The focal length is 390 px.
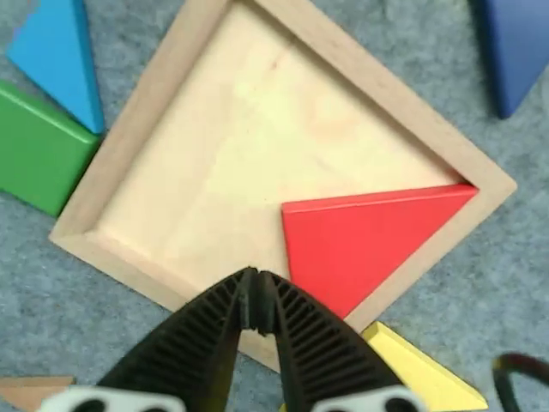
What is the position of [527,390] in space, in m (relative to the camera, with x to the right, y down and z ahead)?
(0.114, 0.087, 0.181)

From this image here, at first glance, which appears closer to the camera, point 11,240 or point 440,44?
point 440,44

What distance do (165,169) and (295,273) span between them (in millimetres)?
61

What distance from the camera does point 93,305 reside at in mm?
166

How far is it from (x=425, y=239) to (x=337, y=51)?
0.072 metres

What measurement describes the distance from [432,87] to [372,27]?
0.093ft

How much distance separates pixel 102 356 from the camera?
0.177m

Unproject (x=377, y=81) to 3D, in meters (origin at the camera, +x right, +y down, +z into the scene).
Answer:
(0.028, -0.038, 0.120)

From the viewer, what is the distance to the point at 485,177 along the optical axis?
13.1 cm

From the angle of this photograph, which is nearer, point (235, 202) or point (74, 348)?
point (235, 202)

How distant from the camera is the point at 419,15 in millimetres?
120

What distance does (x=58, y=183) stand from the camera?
13.4cm

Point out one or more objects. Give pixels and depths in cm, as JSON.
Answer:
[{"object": "red triangle", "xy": [360, 235], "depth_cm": 13.9}, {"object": "yellow triangle", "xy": [419, 369], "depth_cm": 16.6}, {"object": "square wooden tray", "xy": [138, 119], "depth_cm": 12.5}, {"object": "green square", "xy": [35, 145], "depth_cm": 12.8}, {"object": "dark blue triangle", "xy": [515, 47], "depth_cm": 11.5}, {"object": "light blue triangle", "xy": [57, 57], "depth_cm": 11.8}]

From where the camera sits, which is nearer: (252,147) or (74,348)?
(252,147)

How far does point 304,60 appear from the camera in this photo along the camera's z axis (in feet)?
0.403

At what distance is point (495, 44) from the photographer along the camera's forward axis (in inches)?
4.55

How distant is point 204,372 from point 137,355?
1.5cm

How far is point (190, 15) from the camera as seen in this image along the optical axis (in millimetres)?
112
